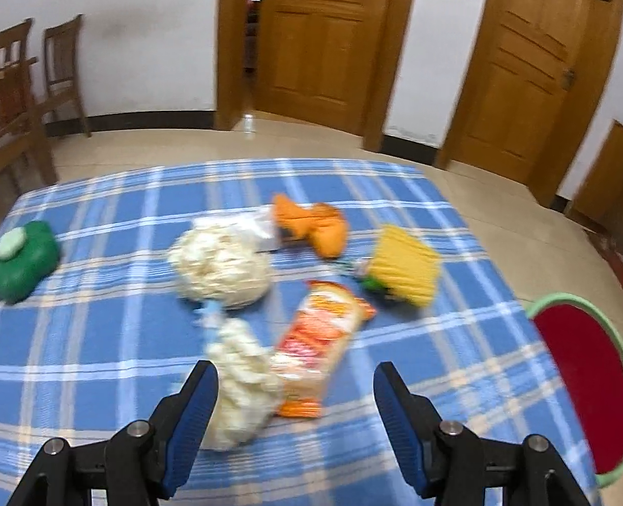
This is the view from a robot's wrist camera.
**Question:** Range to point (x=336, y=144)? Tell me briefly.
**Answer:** 177 centimetres or so.

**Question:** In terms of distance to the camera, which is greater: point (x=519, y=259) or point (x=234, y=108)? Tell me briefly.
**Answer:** Point (x=234, y=108) lies farther out.

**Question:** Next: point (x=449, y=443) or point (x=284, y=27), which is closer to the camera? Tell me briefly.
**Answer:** point (x=449, y=443)

